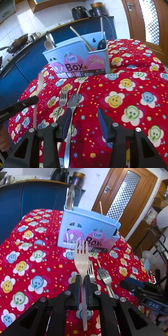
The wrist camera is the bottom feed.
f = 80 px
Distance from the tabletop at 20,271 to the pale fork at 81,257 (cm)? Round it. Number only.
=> 14
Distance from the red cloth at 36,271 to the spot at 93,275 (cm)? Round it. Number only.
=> 13
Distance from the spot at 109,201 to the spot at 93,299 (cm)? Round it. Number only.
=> 159
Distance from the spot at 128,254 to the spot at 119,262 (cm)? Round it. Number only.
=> 11
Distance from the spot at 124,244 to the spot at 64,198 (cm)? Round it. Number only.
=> 100
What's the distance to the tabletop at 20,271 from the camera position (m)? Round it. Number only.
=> 0.13
